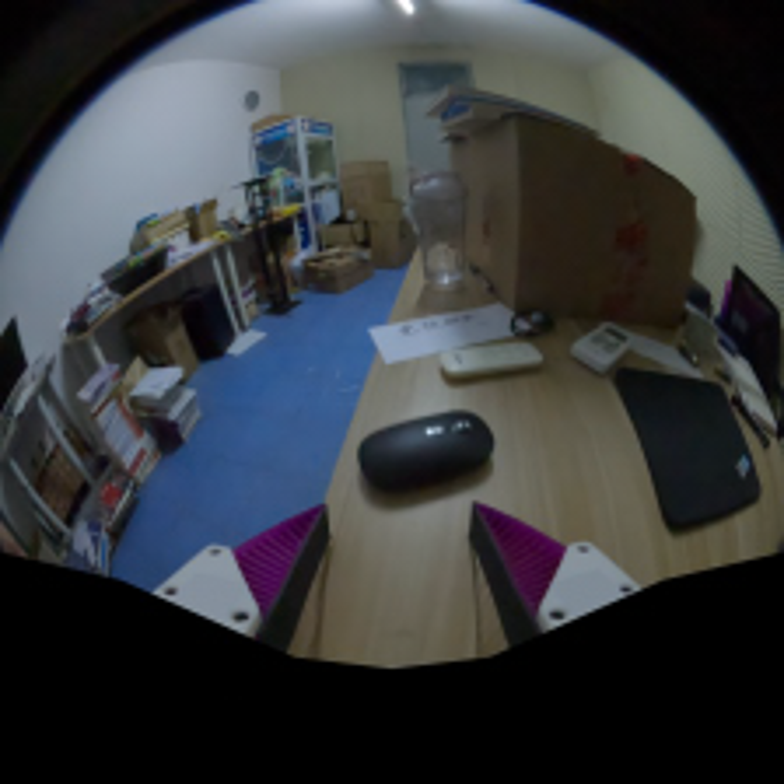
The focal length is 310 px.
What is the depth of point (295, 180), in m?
2.46
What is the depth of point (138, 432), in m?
1.03
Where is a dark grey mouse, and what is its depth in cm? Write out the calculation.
Position in the image: (439, 446)
Edges: (361, 469), (489, 433)
Size in the image = √((489 − 361)² + (469 − 433)²) = 133 px
True size ≈ 9.9 cm
Distance = focal length × true size ÷ size in the image = 310 × 9.9 ÷ 133 = 23.1 cm
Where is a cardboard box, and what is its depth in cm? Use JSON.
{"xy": [561, 222], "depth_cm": 31.7}
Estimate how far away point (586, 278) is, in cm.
36.4
